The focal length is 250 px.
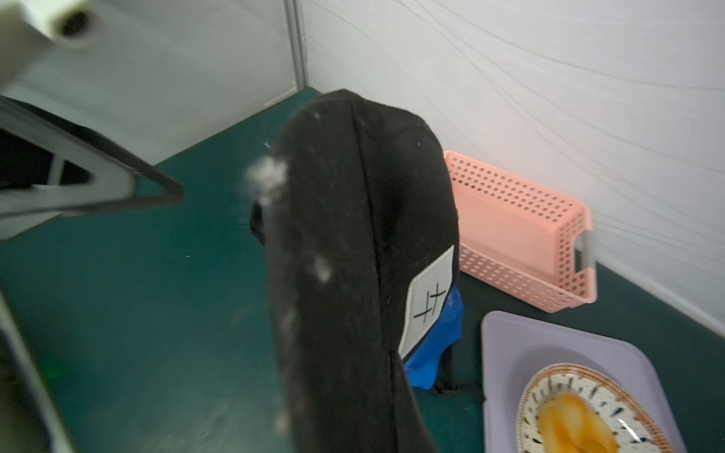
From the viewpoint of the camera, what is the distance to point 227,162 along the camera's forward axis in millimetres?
596

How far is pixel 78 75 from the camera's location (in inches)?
16.92

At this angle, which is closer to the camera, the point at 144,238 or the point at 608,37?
the point at 608,37

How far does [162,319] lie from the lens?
0.392 metres

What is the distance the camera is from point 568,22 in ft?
1.252

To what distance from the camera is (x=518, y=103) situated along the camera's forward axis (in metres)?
0.485

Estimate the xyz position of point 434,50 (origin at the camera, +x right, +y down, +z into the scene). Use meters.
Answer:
(0.130, -0.326, 0.525)

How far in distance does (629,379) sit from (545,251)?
222mm

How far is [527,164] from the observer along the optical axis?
1.754 ft

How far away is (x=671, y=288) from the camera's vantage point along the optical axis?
481 millimetres

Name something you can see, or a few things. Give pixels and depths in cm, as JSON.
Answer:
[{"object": "lavender tray", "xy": [548, 337], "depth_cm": 42.5}]

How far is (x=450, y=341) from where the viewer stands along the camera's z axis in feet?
1.240

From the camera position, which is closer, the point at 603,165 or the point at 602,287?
the point at 603,165

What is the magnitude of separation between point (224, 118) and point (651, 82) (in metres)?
0.846

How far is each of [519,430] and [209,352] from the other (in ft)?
1.435

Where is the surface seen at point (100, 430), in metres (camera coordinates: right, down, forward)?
(-0.335, 0.242, 0.315)

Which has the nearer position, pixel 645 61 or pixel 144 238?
pixel 645 61

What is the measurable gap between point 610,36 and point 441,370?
1.692ft
